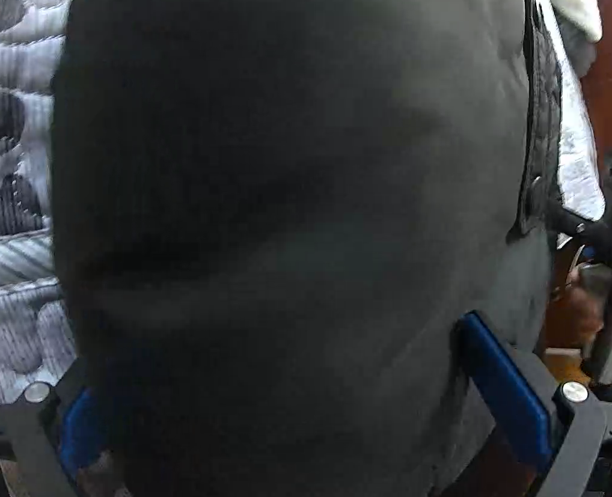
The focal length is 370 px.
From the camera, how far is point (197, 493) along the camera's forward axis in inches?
2.63

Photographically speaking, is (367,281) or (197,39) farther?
(367,281)

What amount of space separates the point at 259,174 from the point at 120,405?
0.174ft

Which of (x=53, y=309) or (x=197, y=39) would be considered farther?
(x=53, y=309)

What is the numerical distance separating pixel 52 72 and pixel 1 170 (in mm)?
31

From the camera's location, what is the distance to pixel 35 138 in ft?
0.247

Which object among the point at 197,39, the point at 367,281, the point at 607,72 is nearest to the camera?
the point at 197,39

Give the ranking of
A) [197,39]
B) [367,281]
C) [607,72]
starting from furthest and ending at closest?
[607,72] → [367,281] → [197,39]

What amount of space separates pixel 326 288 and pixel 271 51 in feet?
0.128

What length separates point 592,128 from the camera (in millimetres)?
916

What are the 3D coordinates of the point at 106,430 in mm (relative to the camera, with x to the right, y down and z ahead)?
(-45, 43, 68)

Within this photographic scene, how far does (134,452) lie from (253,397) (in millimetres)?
33

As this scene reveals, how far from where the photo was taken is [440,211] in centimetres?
7.5

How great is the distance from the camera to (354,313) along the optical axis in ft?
0.219

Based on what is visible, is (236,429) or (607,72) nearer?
(236,429)

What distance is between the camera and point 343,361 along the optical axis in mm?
68

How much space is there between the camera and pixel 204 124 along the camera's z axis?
5.0 centimetres

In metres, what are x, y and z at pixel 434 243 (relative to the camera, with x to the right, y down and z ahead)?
(0.028, -0.001, 0.076)

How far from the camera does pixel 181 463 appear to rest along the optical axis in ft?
0.212

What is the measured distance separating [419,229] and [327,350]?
3.0 cm

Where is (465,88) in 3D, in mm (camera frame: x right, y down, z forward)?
(35, -35, 70)

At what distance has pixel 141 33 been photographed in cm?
4.6
